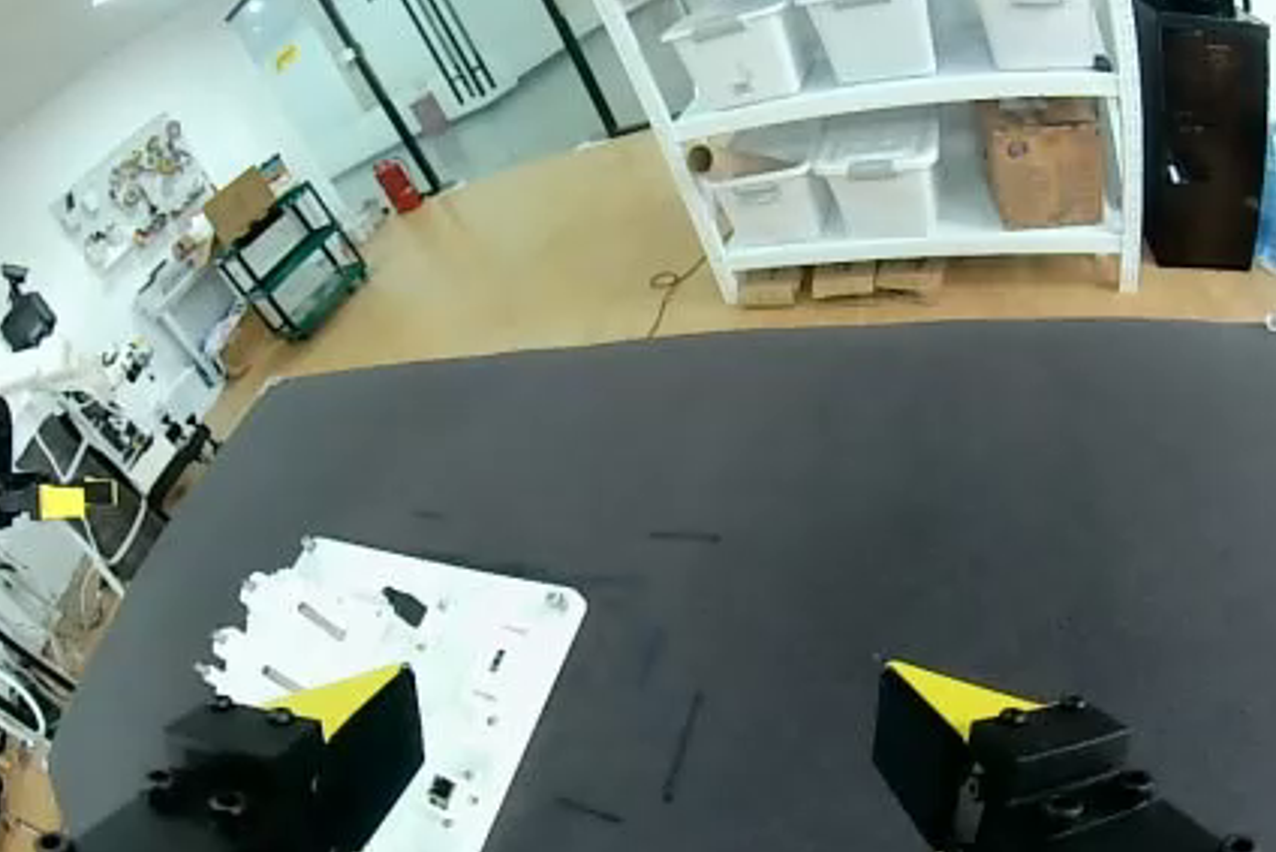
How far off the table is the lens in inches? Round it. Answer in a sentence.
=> The camera is 11 inches above the table.
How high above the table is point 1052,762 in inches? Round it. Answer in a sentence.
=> Measured up from the table, point 1052,762 is at 8 inches.
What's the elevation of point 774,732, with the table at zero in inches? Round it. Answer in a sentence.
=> Point 774,732 is 0 inches above the table.
